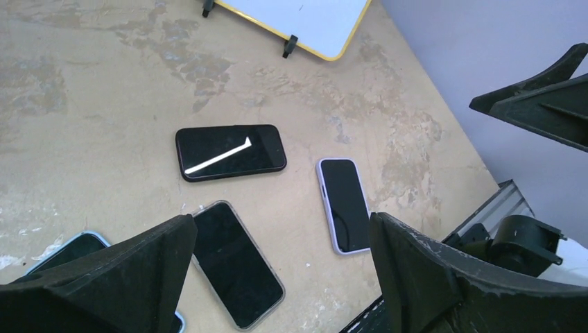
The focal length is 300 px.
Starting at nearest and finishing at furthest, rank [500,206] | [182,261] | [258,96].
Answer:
[182,261] < [258,96] < [500,206]

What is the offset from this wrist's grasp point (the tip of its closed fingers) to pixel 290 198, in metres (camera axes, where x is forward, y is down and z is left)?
(0.291, 0.018, 0.004)

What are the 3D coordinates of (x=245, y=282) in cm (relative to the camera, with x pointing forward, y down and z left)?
(35.9, 13.7, 6.4)

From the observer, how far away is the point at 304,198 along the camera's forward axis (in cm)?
45.0

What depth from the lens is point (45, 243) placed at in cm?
30.1

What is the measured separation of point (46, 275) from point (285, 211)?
1.175 feet

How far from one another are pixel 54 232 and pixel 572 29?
0.831m

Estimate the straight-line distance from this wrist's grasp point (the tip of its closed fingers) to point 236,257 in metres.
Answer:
0.243

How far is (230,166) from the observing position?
40.5cm

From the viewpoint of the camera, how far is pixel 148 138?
38.3 cm

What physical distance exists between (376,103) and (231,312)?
46.0 centimetres

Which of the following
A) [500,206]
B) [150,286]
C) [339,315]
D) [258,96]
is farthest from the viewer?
[500,206]

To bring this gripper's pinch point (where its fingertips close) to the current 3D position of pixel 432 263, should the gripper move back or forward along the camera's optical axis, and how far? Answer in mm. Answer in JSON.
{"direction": "back", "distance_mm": 63}

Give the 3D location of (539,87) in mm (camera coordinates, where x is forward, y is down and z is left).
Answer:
(324, -90, -265)

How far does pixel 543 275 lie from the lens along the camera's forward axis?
398 millimetres

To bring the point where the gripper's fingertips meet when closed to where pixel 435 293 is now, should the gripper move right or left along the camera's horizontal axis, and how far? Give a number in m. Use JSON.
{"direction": "right", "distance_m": 0.047}

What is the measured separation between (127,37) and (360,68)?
0.428 m

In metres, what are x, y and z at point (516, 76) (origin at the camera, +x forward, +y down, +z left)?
(0.611, -0.192, -0.452)

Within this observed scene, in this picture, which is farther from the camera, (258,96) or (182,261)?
(258,96)

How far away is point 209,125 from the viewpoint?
1.400 ft

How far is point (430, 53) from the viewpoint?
28.69 inches

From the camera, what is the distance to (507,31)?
594 mm

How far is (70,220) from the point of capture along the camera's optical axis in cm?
31.7

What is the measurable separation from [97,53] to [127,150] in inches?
5.74

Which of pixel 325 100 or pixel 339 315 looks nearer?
pixel 339 315

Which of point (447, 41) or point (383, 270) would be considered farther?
point (447, 41)

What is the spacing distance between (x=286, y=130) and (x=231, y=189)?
0.138 m
